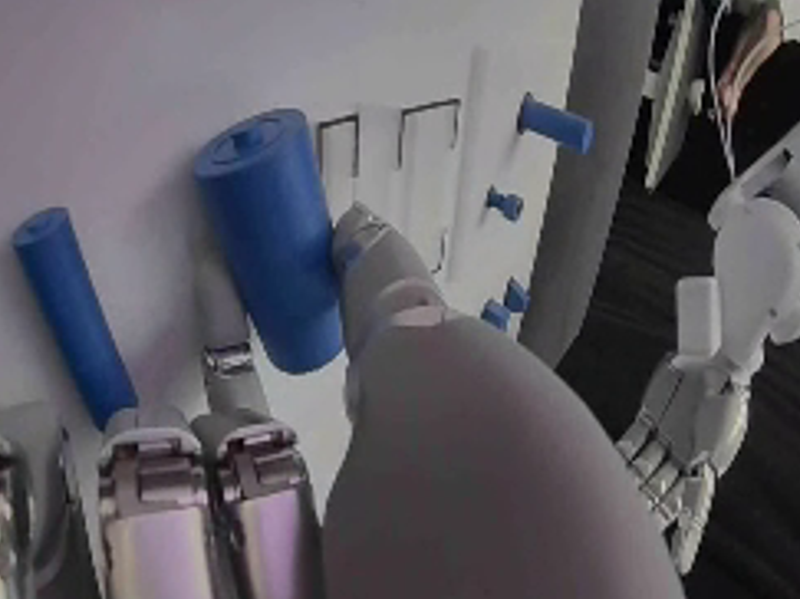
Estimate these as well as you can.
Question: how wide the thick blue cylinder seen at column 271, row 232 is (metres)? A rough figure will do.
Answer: 0.03

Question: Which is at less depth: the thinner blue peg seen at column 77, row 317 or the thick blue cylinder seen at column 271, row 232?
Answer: thinner blue peg

